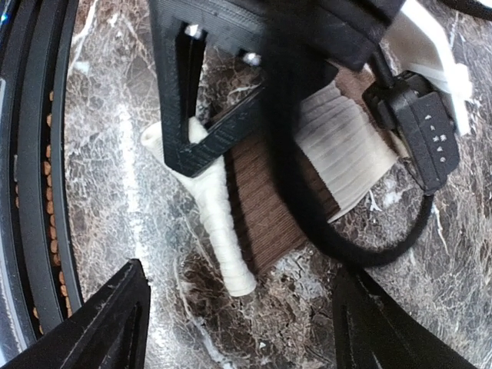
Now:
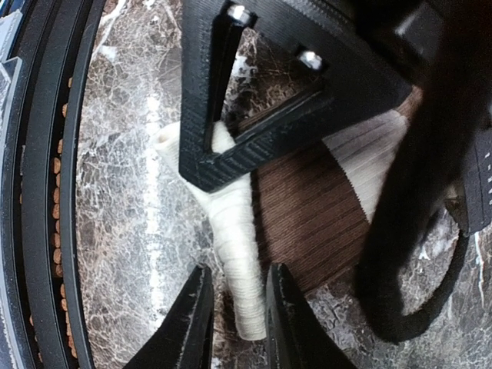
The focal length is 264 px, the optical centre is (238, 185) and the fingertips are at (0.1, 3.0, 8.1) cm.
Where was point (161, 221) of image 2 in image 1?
[139, 200]
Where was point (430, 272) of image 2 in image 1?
[384, 222]
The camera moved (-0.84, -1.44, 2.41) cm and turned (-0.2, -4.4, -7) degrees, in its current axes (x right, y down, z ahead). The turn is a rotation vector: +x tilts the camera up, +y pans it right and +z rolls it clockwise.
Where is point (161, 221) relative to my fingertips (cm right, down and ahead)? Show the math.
In image 1: (139, 200)
Lens distortion: small
Without the rotation = (139, 200) rotated by (0.2, 4.4, 7) degrees = (160, 188)
Parallax in y = 188 - 221 = -33 px
Pixels from centre = 188 - 185 = 3 px
Depth = (focal length * move down - pixels from centre * move ahead) / parallax = (264 * (-1.44) - 3 * 2.41) / (-33) = (-380.16 - 7.23) / (-33) = -387.39 / (-33) = 11.7 cm
Right of the camera ≈ -3.6 cm
Down from the camera ≈ 1.7 cm
From the fingertips = (right, down, depth) - fingertips = (-3.6, 1.7, 11.7) - (0.1, 3.0, 8.1) = (-3.7, -1.3, 3.6) cm
Between the fingers? no
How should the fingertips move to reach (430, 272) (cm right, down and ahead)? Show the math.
In image 1: (384, 222)
Lens distortion: too large to triangulate
Estimated depth ≈ 11.3 cm
Right of the camera ≈ 10.6 cm
Down from the camera ≈ 4.8 cm
From the fingertips = (right, down, depth) - fingertips = (10.6, 4.8, 11.3) - (0.1, 3.0, 8.1) = (10.5, 1.8, 3.2) cm
Between the fingers? no
